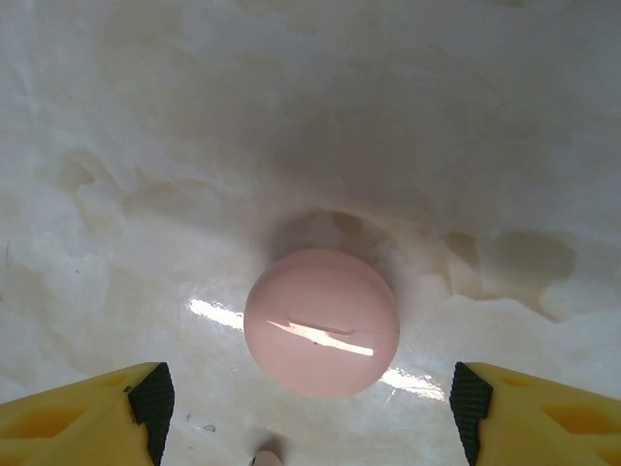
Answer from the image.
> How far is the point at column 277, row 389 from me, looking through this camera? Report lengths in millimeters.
Estimated at 144 mm.
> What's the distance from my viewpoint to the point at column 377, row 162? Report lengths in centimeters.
That's 11.8 cm.
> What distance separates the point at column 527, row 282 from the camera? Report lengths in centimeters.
I'd estimate 12.0 cm.
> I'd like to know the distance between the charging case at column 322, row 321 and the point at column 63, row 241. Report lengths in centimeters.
Around 10.3 cm, point to point.
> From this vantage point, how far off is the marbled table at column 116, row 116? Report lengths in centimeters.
Roughly 12.7 cm from the viewpoint.
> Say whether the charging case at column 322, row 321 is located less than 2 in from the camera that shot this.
no
